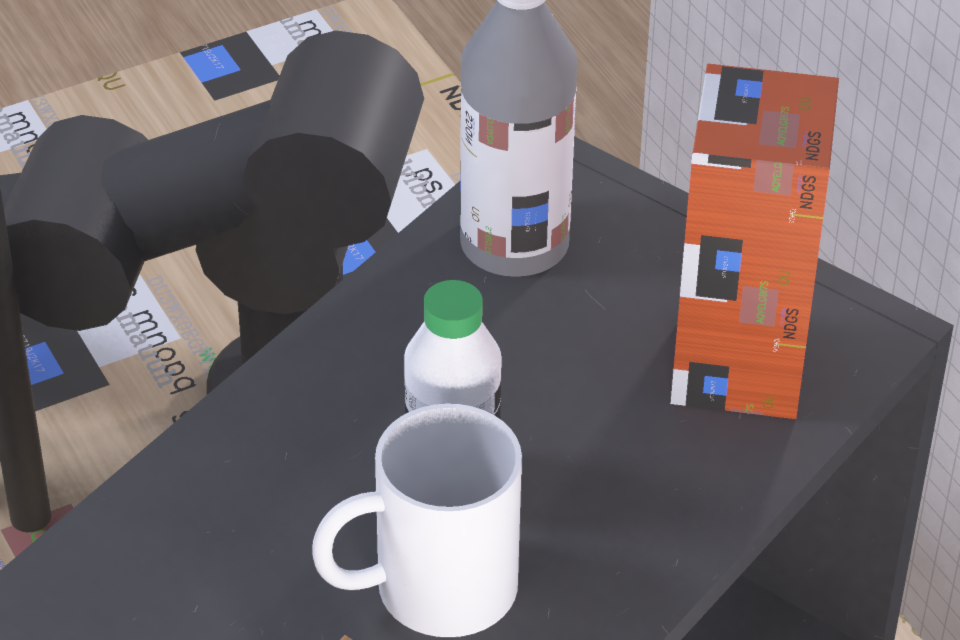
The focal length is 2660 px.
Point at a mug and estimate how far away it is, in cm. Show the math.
Location: (438, 546)
Edge pixels: (390, 611), (496, 417)
Apparent size = √((496 - 390)² + (611 - 417)²) = 221 px
Physical size ≈ 11.9 cm
Depth = focal length × physical size / apparent size = 2660 × 11.9 / 221 = 143.2 cm
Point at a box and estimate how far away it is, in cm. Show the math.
Location: (752, 238)
Edge pixels: (685, 233), (818, 248)
Apparent size = √((818 - 685)² + (248 - 233)²) = 134 px
Physical size ≈ 7.0 cm
Depth = focal length × physical size / apparent size = 2660 × 7.0 / 134 = 139.0 cm
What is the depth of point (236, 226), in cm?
171.4
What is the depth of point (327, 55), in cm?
170.4
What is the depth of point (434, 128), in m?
2.133
